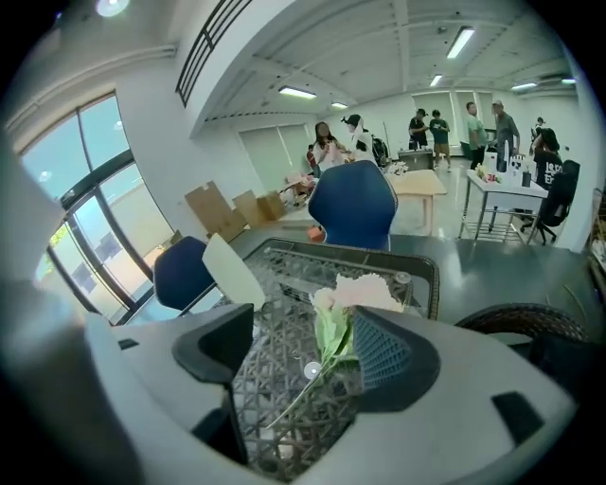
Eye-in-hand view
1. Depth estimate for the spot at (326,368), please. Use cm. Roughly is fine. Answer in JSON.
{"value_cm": 18}
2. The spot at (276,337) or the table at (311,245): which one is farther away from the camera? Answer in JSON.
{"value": "table at (311,245)"}
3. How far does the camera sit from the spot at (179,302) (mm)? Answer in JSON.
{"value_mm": 631}
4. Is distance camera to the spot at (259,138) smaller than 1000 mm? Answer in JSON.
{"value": false}
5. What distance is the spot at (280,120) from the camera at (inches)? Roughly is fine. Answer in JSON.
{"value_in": 157}
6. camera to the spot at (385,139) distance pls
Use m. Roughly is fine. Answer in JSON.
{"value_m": 4.29}
